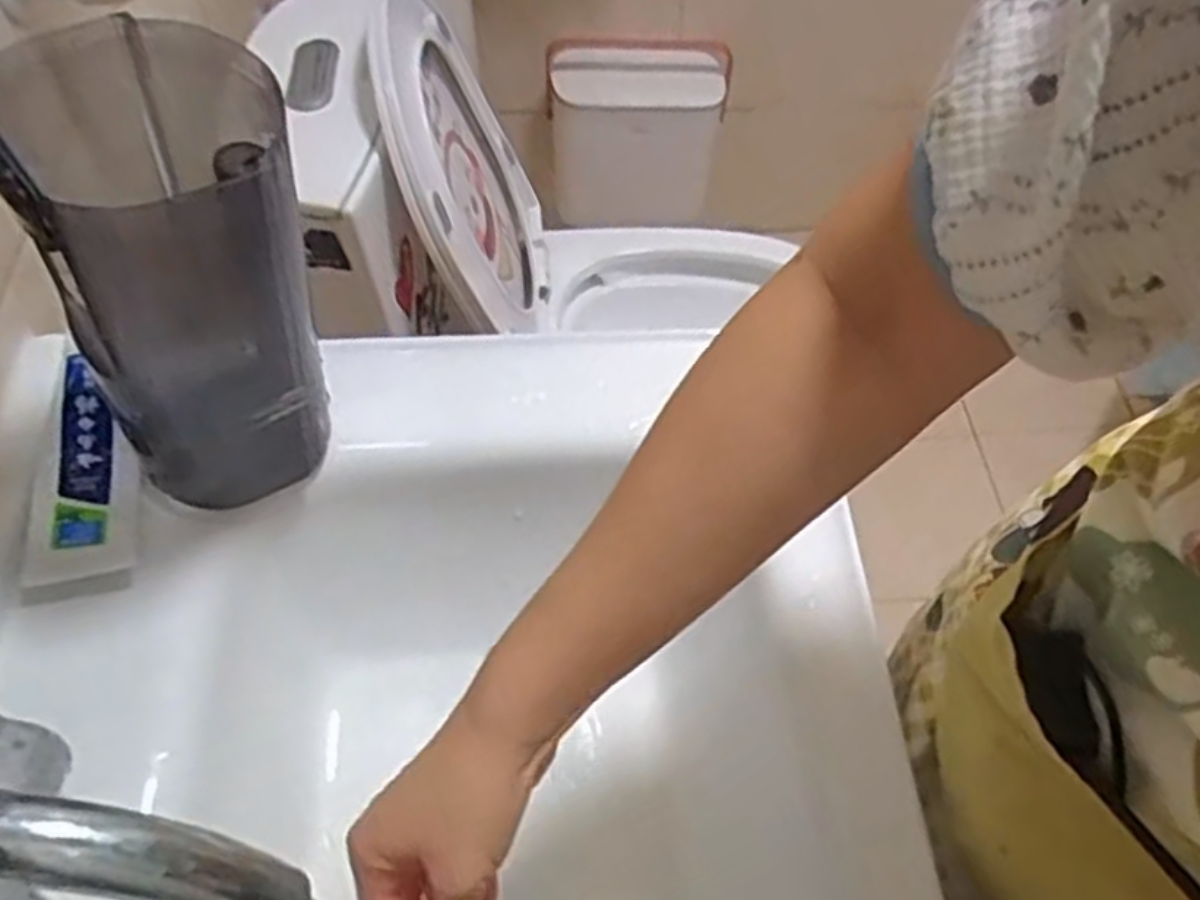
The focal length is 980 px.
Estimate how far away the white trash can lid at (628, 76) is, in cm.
152.8
